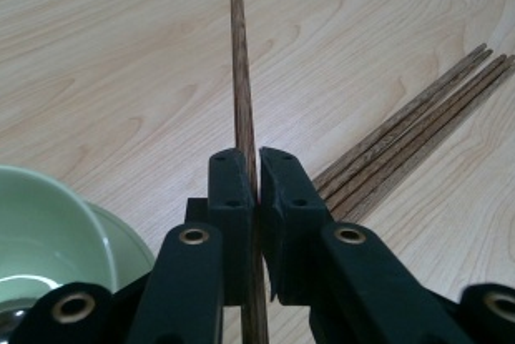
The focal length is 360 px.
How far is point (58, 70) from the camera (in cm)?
27.4
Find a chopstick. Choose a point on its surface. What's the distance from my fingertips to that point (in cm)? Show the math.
Where the fingertips would meet: at (247, 178), depth: about 11.2 cm
Chopstick: at (359, 178), depth: about 22.5 cm
Ahead = object depth - fingertip depth = 22.5 - 11.2 = 11.3 cm
Right of the fingertips: about 8.1 cm
Down from the fingertips: about 0.7 cm
Total distance = sqrt(ahead^2 + right^2 + down^2) = sqrt(11.3^2 + 8.1^2 + 0.7^2) = 13.9 cm
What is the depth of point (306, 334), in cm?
18.0
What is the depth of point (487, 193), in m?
0.230
